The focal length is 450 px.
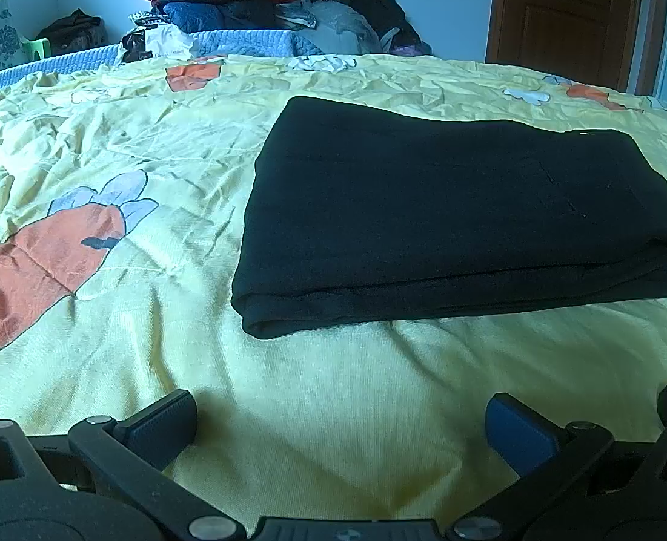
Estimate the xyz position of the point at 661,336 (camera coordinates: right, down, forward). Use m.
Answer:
(0.157, 0.030, 0.174)

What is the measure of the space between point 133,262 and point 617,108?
24.82 inches

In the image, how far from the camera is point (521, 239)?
18.9 cm

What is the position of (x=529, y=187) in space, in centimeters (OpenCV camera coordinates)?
(11.0, -4.8, 23.7)

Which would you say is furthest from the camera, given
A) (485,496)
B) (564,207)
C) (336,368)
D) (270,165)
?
(270,165)

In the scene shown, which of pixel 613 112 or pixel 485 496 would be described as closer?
pixel 485 496

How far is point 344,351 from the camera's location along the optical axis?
6.73 inches

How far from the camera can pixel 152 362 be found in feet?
0.54

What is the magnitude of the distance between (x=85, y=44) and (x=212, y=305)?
109.31 inches

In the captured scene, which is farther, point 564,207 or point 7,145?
point 7,145

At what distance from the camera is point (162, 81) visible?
557 millimetres

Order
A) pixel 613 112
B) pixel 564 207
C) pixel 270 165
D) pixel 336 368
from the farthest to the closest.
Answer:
pixel 613 112 > pixel 270 165 > pixel 564 207 > pixel 336 368

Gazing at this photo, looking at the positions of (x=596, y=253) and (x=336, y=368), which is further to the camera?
(x=596, y=253)

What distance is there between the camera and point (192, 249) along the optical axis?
0.23m

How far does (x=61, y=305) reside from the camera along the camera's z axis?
19.2cm

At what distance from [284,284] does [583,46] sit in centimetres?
273.9

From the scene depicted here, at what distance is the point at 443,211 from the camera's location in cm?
21.4

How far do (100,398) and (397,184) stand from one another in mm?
178

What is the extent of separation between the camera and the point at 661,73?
3.786 feet

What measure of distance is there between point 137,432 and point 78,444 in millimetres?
23

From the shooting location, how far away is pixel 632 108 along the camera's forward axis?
1.728 feet

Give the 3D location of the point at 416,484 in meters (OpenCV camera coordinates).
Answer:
(0.025, 0.065, 0.126)

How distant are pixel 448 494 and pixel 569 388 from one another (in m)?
0.07
